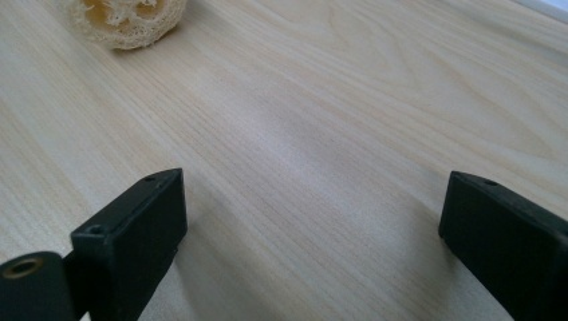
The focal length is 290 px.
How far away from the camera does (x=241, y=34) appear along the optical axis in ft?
0.479

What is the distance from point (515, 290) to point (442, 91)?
90mm

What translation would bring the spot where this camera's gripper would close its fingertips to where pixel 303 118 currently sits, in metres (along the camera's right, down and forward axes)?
(-0.001, -0.024, 0.009)

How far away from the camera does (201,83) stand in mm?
131

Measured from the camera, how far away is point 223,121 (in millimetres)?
121

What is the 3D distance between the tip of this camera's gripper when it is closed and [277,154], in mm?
14

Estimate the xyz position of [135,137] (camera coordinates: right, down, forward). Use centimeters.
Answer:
(-6.0, -0.9, 11.7)

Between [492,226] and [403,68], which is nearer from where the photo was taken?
[492,226]

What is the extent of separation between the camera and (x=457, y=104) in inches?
4.92

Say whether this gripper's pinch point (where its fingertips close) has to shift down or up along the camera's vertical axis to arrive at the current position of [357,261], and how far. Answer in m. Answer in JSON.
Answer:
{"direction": "down", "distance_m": 0.027}

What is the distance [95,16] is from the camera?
11.7 cm

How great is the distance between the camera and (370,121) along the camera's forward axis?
121mm

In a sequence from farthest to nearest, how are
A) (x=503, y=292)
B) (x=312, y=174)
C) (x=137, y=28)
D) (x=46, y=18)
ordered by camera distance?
(x=46, y=18)
(x=137, y=28)
(x=312, y=174)
(x=503, y=292)

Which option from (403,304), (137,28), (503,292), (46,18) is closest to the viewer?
(503,292)

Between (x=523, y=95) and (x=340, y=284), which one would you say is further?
(x=523, y=95)

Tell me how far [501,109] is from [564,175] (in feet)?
0.111

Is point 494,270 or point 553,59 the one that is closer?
point 494,270

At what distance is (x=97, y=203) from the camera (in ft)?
0.342

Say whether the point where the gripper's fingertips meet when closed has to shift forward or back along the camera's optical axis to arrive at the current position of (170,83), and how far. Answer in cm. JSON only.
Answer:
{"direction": "forward", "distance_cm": 1.8}

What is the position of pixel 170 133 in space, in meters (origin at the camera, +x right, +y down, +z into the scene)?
(-0.046, -0.011, 0.118)

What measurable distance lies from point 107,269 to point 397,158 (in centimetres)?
9.9

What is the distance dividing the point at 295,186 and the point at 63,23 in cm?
15.0

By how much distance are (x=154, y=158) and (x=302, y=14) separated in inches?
4.15

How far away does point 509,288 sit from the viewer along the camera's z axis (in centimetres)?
6.4

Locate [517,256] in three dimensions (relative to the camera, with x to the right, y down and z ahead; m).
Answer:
(0.050, 0.021, 0.062)

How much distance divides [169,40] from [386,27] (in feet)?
0.360

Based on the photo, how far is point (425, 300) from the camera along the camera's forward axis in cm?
9.0
